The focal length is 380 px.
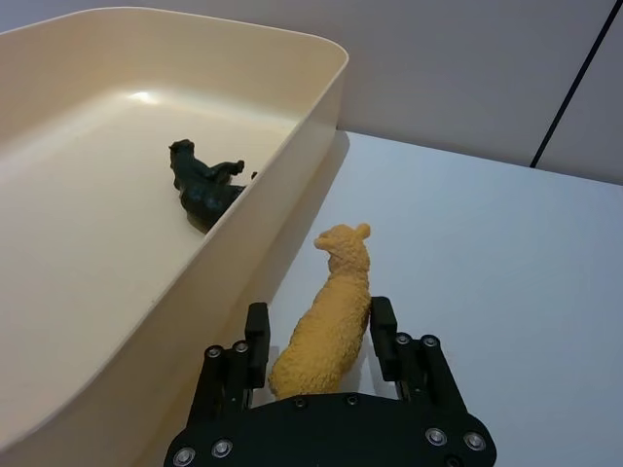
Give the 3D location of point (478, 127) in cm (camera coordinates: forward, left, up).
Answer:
(32.8, -14.4, 9.1)

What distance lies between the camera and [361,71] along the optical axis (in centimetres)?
32.8

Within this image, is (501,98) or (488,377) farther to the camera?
(501,98)

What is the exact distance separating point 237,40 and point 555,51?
251mm

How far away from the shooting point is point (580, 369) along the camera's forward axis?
8.05 inches

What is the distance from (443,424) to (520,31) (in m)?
0.281

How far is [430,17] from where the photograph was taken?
0.283 metres

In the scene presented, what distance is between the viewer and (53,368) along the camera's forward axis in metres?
0.198

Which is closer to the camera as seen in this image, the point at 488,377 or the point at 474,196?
the point at 488,377

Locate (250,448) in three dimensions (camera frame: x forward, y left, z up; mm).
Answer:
(101, 16, -57)

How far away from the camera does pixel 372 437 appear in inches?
4.06

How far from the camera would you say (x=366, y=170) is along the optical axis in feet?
1.034

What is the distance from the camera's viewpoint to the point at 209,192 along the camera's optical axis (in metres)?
0.256

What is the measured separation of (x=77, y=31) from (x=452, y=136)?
13.22 inches

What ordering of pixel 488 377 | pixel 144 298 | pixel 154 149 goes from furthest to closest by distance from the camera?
pixel 154 149
pixel 144 298
pixel 488 377

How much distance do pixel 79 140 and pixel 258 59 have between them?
17.1 cm

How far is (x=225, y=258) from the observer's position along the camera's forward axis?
17.2 cm
